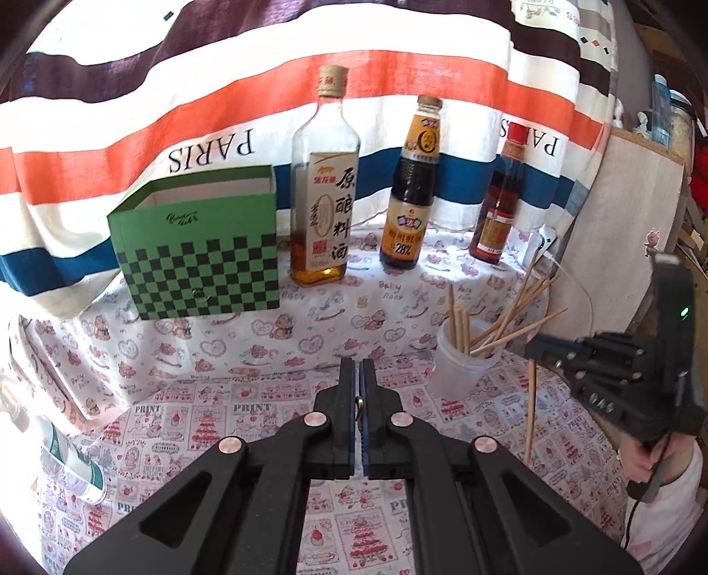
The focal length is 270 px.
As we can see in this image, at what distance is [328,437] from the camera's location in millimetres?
75

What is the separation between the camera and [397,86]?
260mm

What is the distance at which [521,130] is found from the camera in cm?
31.0

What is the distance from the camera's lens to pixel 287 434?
0.232 ft

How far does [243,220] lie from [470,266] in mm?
352

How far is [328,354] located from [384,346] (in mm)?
93

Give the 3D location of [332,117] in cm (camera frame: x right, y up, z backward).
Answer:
(-2.1, 18.1, -23.4)

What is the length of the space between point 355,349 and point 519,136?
0.43 metres

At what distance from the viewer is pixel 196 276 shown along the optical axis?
9.34 inches

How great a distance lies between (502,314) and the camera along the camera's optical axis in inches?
18.90

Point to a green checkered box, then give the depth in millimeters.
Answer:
(199, 252), 224 millimeters

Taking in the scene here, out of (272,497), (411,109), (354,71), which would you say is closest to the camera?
(272,497)

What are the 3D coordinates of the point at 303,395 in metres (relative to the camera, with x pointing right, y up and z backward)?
(-0.070, -0.142, -0.365)

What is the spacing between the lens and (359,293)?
1.129 ft

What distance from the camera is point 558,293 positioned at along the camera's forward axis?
44.3cm

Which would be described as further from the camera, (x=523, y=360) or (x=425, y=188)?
(x=523, y=360)

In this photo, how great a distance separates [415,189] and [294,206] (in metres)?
0.15

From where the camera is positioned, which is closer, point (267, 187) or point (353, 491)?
point (353, 491)
